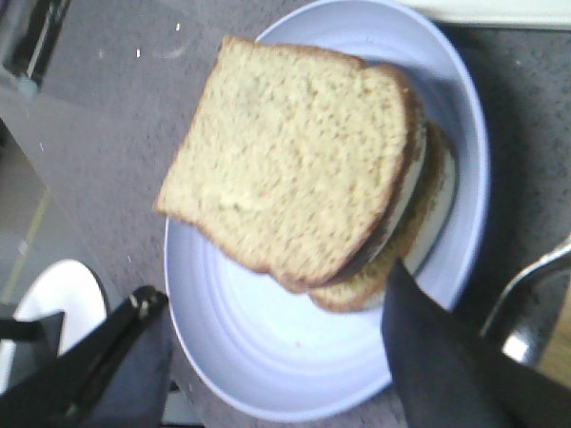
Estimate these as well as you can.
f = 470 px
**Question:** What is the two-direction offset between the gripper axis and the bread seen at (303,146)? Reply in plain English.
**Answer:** Needs 1.4 cm to the right and 1.6 cm up to point at the bread seen at (303,146).

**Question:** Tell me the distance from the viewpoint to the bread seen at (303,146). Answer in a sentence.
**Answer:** That's 20.4 cm.

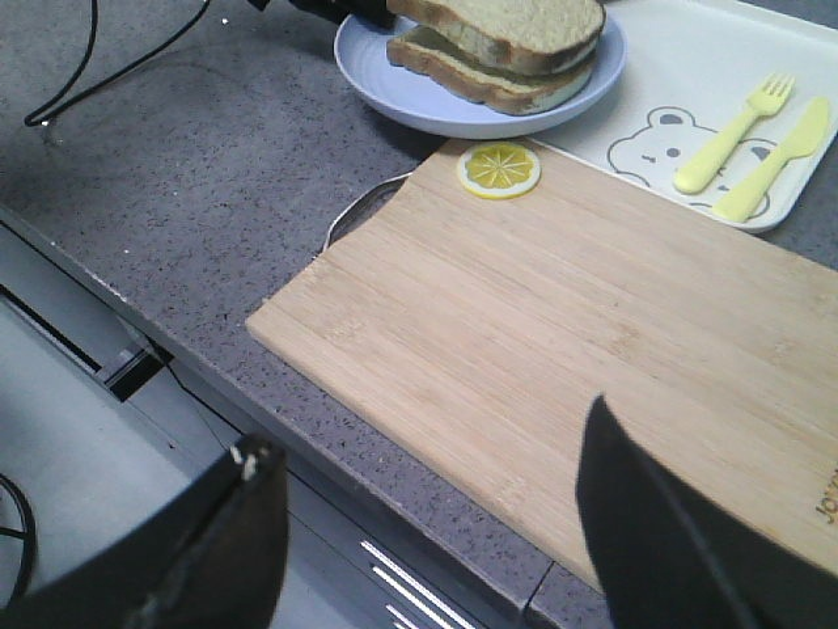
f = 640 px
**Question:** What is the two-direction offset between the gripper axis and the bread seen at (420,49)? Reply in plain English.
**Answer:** Needs 0.2 cm to the left and 7.6 cm up to point at the bread seen at (420,49).

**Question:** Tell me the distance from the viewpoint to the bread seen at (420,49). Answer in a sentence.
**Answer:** That's 50.2 cm.

